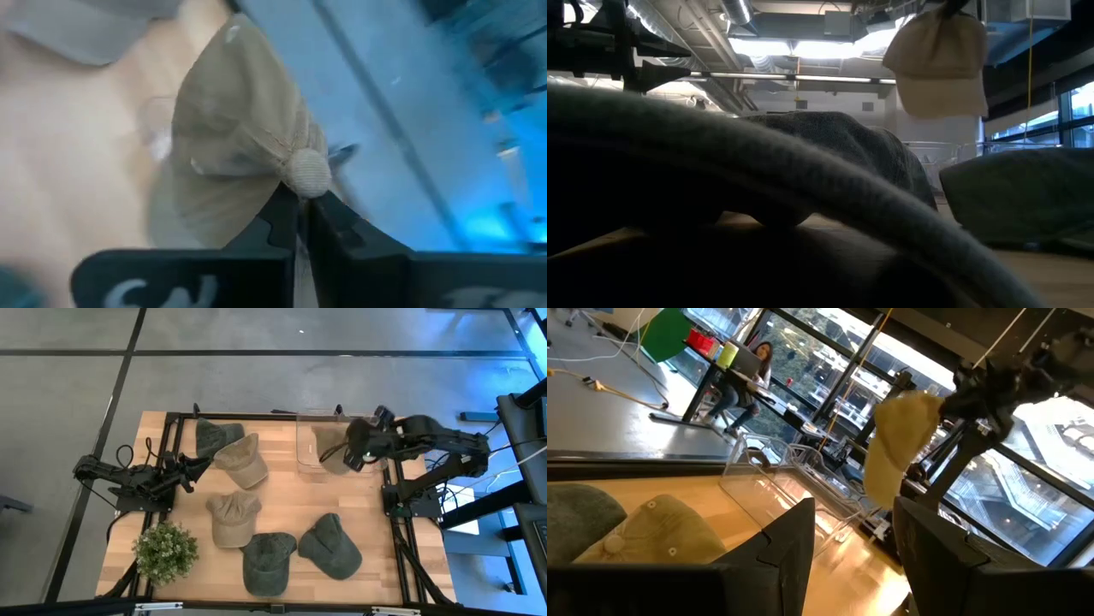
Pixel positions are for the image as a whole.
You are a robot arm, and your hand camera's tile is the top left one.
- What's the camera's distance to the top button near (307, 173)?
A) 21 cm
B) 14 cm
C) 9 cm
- C) 9 cm
